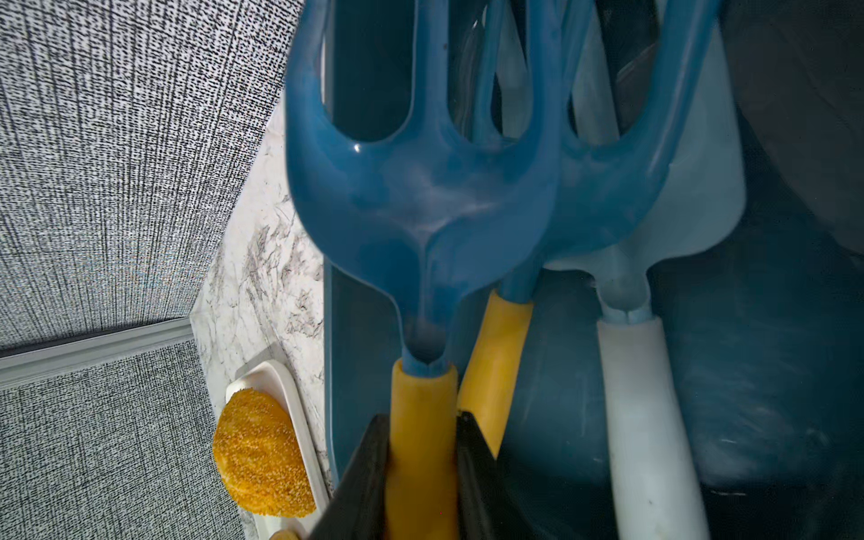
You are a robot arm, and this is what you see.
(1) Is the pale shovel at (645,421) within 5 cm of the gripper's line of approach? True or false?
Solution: False
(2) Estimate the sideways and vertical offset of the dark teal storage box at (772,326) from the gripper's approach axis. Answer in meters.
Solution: 0.097 to the right / 0.035 up
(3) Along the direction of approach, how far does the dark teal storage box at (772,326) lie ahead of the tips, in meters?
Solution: 0.006
